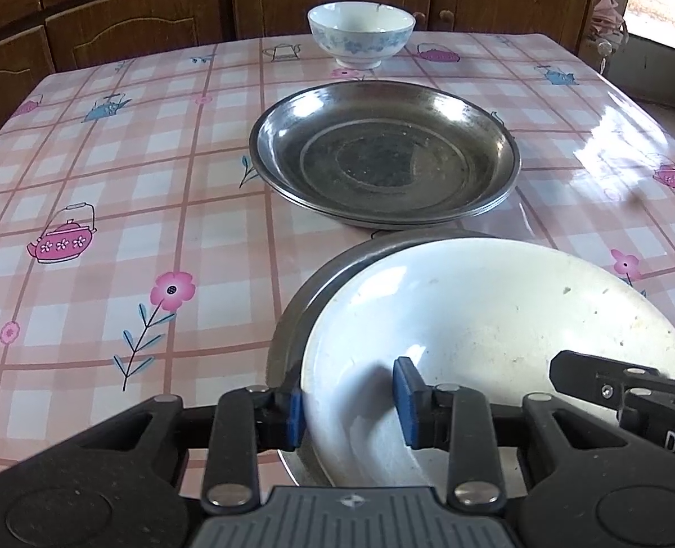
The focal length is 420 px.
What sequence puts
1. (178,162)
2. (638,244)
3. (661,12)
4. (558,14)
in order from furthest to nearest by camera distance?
(661,12), (558,14), (178,162), (638,244)

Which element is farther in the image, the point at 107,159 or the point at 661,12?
the point at 661,12

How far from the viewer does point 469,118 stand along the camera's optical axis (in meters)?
0.35

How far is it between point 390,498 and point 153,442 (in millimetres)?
49

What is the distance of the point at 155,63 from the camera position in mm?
509

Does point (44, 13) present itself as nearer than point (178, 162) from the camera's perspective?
No

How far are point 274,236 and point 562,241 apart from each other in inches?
8.53

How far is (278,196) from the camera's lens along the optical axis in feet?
1.04

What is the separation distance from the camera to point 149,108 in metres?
0.42

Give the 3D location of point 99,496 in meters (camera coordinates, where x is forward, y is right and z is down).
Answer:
(0.055, -0.041, 0.038)

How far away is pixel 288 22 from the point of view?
2.204 ft

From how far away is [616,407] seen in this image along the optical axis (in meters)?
0.13

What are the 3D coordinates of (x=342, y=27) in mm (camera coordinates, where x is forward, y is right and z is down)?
(472, 3, -319)

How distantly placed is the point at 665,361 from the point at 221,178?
13.04 inches

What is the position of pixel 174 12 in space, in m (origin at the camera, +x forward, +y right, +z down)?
(0.621, -0.309, -0.485)

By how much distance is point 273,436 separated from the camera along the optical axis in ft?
0.34

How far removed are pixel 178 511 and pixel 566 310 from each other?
0.588 ft

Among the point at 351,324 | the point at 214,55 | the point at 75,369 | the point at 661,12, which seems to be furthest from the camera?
the point at 661,12

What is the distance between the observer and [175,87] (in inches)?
17.74

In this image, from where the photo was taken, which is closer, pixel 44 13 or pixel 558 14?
pixel 44 13

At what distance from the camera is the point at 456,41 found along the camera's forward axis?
56.0 centimetres

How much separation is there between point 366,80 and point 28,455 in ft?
1.35

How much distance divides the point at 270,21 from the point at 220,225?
1.867ft
